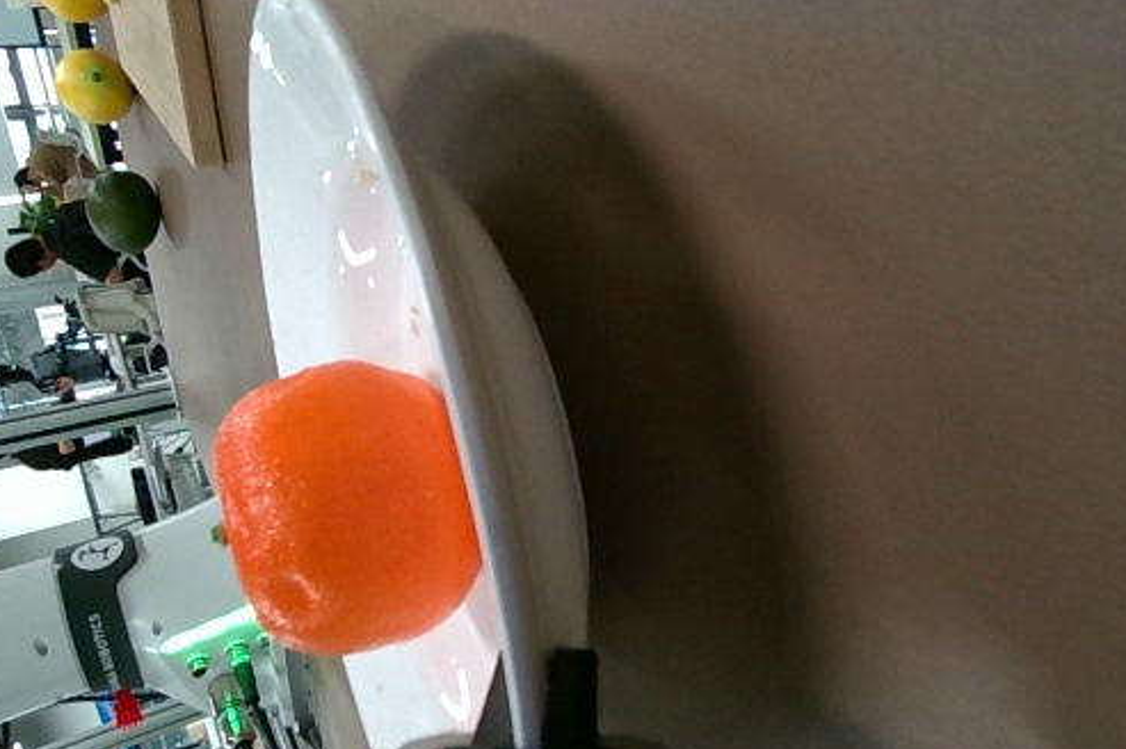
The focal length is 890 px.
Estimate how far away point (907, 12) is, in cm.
9.5
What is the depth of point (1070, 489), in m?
0.091
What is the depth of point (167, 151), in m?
0.709
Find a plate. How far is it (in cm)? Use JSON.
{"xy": [384, 275], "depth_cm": 24.2}
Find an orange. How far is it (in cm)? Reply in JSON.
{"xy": [339, 471], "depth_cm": 18.0}
